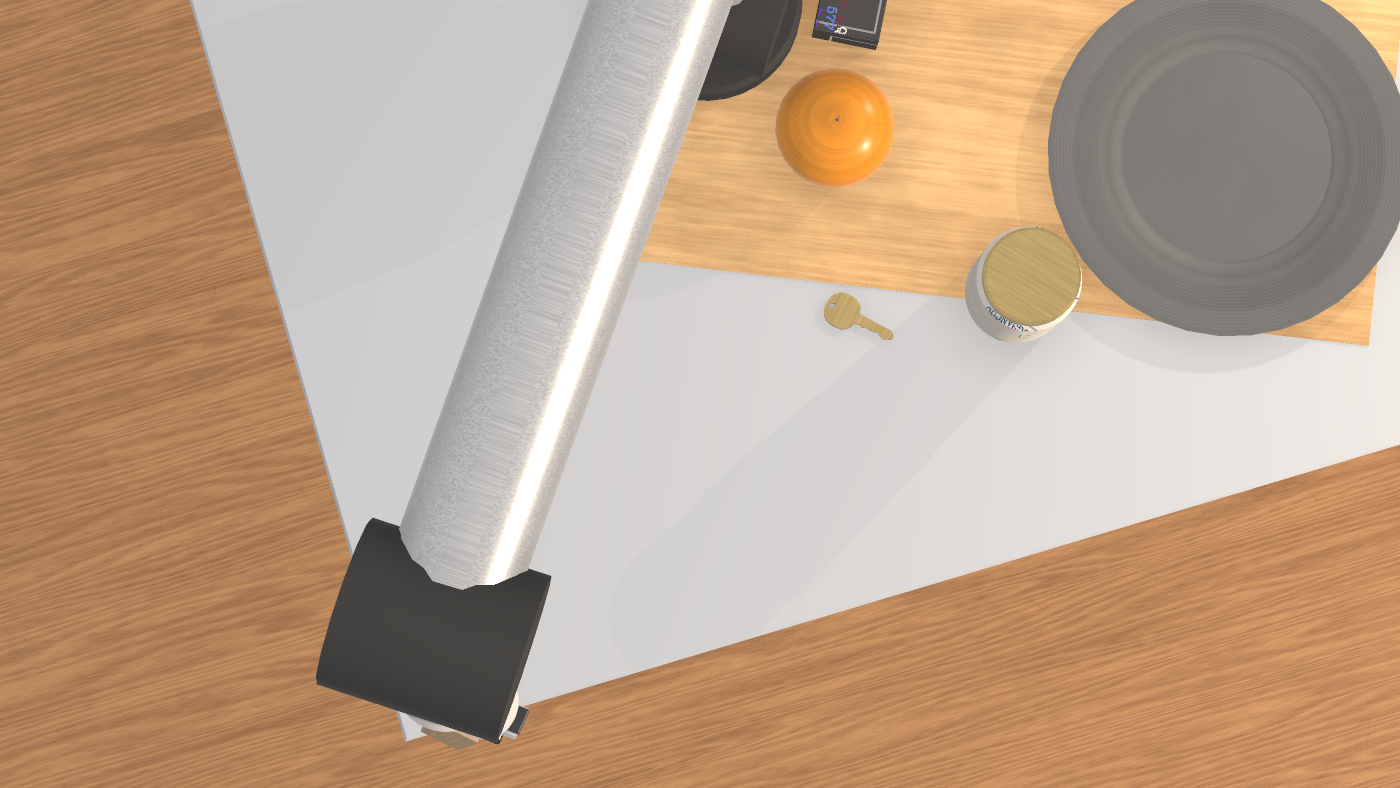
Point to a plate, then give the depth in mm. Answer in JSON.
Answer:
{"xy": [1228, 160], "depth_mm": 2436}

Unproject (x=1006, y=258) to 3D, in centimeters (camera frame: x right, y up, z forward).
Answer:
(20.4, 9.0, 231.7)

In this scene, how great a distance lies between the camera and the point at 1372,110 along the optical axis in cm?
243.2

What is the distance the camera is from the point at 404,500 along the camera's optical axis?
2.417 meters

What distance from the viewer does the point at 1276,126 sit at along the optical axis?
2.439 metres

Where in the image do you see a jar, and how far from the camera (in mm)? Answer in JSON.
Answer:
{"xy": [1023, 284], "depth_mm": 2316}

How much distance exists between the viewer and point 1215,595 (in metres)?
3.188

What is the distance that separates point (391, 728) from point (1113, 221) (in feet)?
3.373

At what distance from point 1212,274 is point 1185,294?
0.081ft

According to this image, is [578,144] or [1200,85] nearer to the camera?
[578,144]

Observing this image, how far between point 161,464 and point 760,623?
0.943 meters

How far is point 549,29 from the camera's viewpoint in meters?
2.443

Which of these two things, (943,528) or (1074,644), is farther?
(1074,644)

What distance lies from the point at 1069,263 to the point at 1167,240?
5.56 inches

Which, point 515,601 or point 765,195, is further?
point 765,195

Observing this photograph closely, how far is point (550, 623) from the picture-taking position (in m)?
2.412

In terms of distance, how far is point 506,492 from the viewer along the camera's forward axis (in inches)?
78.49

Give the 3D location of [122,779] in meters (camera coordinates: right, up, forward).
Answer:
(-0.524, -0.350, 3.164)

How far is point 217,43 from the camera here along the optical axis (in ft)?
8.004
